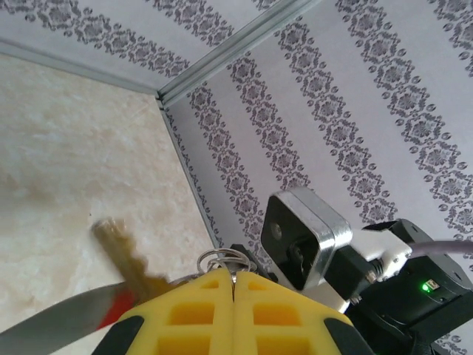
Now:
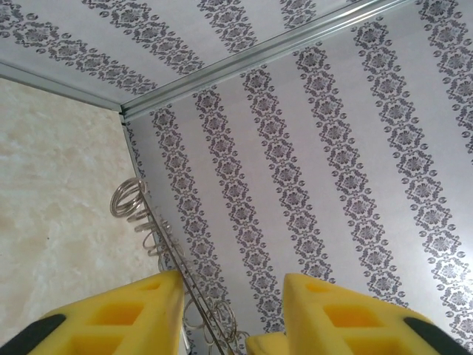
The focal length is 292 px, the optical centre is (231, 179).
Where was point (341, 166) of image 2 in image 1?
[407, 111]
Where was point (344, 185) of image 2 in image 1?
[413, 134]
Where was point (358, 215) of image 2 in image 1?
[436, 167]
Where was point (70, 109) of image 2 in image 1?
[104, 93]
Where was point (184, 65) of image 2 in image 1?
[213, 34]
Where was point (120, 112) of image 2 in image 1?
[158, 98]
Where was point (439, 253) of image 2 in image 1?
out of view
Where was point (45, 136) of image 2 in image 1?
[81, 117]
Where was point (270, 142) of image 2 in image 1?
[317, 100]
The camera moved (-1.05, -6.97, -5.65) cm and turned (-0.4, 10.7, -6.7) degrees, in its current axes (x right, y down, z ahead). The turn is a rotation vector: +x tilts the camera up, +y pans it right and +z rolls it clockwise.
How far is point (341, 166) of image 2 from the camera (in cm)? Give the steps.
Same point in image 1: (407, 111)
Lens distortion: small
With the camera's turn undone = (407, 111) rotated by (0.4, -10.7, 6.7) degrees = (346, 131)
Shift in y = 131 - 166 = -35 px
Pixels from centre = 131 - 179 = -48 px
Depth = (focal length · move down - pixels from centre · move ahead) / shift = (292 · (-6.97) - (-48) · (-5.65)) / (-35) = (-2035.24 - 271.2) / (-35) = -2306.44 / (-35) = 65.9 cm
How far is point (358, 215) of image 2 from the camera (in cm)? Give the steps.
Same point in image 1: (436, 167)
Lens distortion: small
With the camera's turn undone = (436, 167) rotated by (0.4, -10.7, 6.7) degrees = (363, 185)
Shift in y = 185 - 215 = -30 px
Pixels from centre = 185 - 179 = 6 px
Depth = (focal length · move down - pixels from centre · move ahead) / shift = (292 · (-6.97) - 6 · (-5.65)) / (-30) = (-2035.24 - (-33.9)) / (-30) = -2001.34 / (-30) = 66.7 cm
